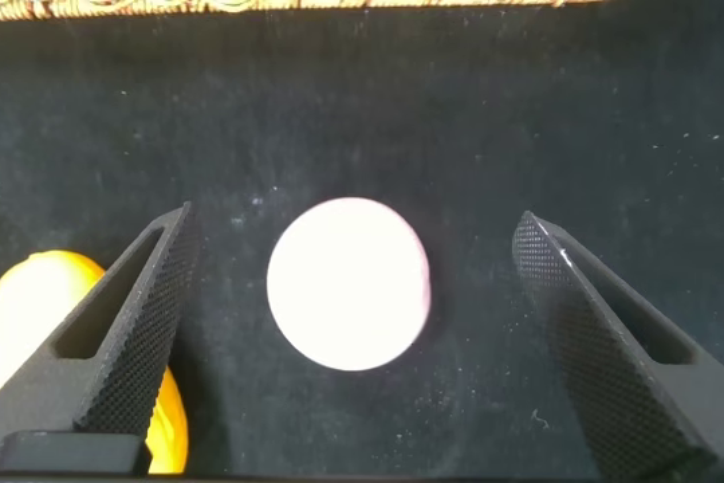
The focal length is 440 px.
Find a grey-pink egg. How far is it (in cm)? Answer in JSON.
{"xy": [349, 283], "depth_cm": 15.9}
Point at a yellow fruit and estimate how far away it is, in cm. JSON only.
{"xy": [28, 317], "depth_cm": 15.6}
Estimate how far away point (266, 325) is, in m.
0.20
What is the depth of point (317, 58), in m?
0.19
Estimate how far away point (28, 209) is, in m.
0.20
